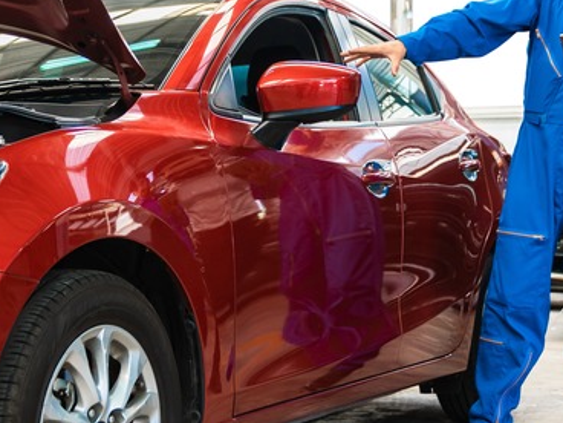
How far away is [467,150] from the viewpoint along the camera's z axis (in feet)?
14.7

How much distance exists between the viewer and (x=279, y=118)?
3.37 metres

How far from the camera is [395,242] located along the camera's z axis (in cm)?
388

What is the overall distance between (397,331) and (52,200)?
1.57m

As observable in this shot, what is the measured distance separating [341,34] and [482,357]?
1.13m

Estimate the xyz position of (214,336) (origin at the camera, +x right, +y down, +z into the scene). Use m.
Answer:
(-0.15, 0.29, 3.10)

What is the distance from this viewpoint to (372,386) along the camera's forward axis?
3913 millimetres

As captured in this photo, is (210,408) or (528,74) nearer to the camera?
(210,408)

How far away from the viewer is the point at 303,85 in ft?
10.8

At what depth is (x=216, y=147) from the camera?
3.19m

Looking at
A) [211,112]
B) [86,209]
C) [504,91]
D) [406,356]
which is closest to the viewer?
[86,209]

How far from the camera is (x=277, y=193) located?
3.34 m

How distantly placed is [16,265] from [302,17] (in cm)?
171

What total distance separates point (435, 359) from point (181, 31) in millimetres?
1438

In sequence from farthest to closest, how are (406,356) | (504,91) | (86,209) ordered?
(504,91), (406,356), (86,209)

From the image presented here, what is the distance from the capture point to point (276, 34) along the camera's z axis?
3.89 m

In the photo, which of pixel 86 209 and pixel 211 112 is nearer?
pixel 86 209

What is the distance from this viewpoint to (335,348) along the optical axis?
3.60m

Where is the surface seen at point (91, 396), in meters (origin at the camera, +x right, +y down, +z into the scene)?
(-0.39, 0.38, 2.74)

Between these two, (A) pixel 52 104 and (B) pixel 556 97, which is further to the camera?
(B) pixel 556 97

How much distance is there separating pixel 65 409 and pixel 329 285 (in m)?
1.03

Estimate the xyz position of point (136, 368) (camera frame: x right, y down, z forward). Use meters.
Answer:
(-0.31, 0.34, 2.87)

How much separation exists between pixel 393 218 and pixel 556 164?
0.60 metres
